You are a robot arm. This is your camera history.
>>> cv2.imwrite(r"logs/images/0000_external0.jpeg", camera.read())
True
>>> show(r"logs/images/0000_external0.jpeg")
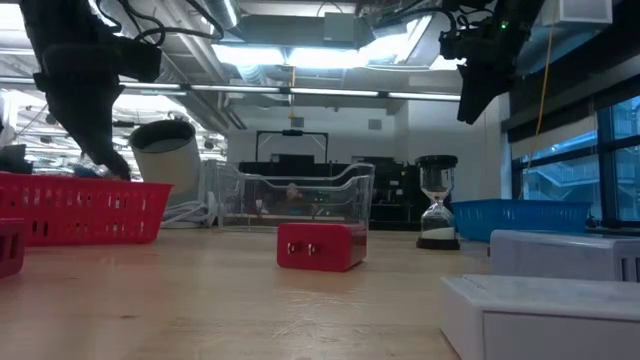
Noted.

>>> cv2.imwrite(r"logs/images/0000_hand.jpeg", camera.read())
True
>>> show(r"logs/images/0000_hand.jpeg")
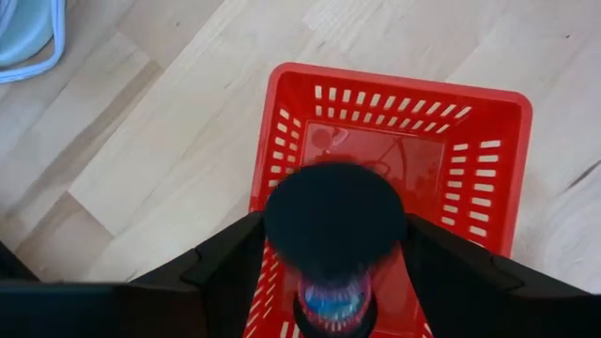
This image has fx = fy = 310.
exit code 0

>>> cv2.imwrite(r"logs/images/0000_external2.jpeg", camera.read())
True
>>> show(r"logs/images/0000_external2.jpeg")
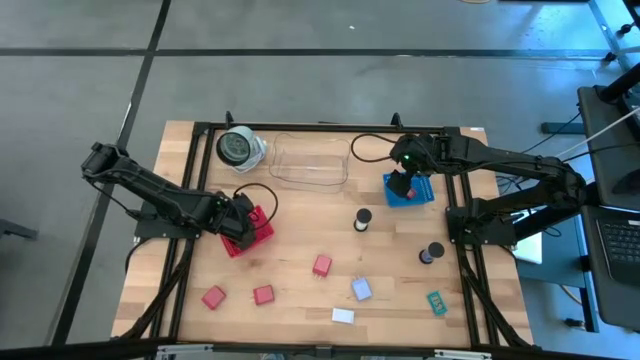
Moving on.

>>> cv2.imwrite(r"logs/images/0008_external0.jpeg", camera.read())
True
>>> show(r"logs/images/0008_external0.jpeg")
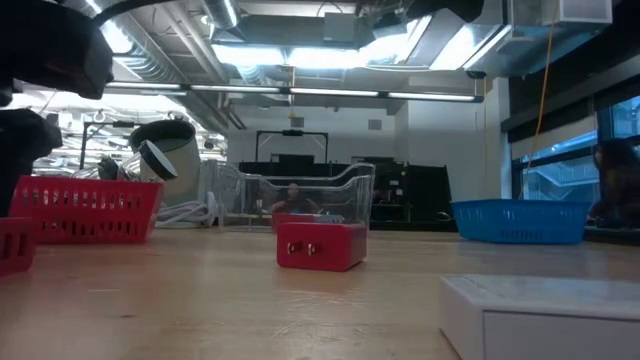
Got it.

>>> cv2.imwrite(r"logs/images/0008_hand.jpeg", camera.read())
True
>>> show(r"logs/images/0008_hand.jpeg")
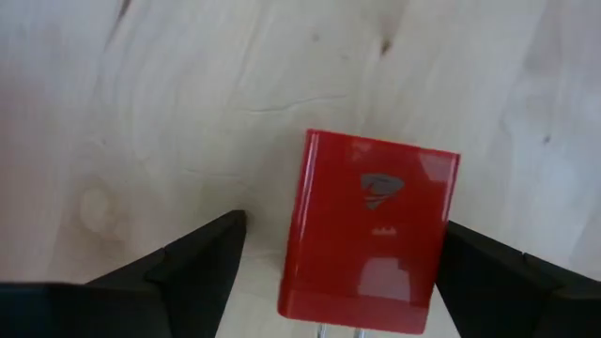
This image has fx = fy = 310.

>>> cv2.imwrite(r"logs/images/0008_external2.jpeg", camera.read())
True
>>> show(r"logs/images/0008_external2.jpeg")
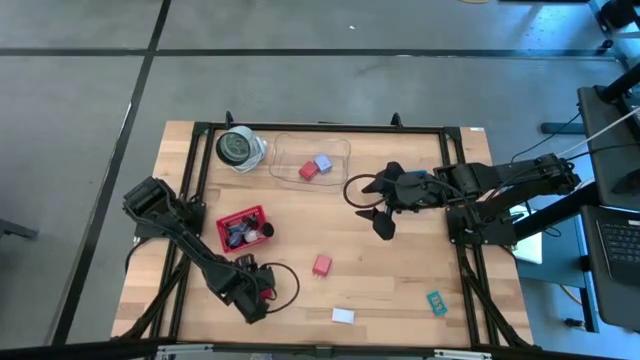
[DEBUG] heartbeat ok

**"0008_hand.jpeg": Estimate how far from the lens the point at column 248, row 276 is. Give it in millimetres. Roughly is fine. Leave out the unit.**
112

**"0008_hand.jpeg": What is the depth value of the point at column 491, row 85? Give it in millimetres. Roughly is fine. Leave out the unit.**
109

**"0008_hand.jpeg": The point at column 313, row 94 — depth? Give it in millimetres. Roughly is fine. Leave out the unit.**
106

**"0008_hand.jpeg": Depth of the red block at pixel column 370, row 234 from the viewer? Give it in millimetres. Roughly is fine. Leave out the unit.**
86

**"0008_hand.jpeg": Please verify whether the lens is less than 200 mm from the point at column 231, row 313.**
yes

